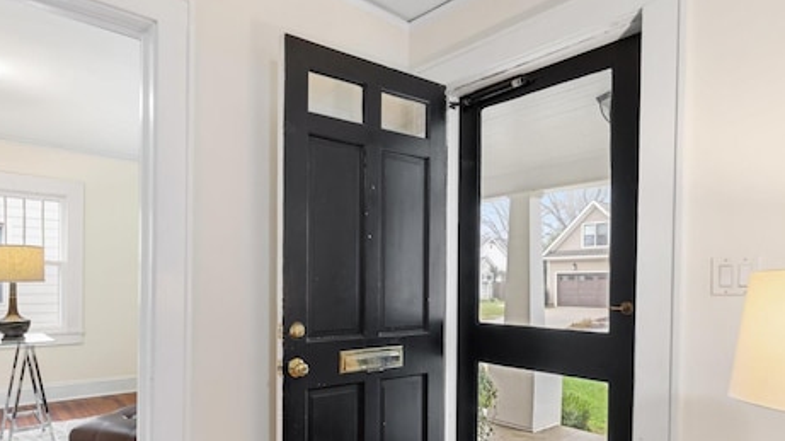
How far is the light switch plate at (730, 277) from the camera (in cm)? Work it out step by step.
Endpoints: (710, 270), (756, 270)
Physical size ≈ 14.3 cm
Size in the image = 756 - 710 = 46 px
Focal length ≈ 500 px
Depth = focal length × physical size / size in the image = 500 × 14.3 / 46 = 155.4 cm
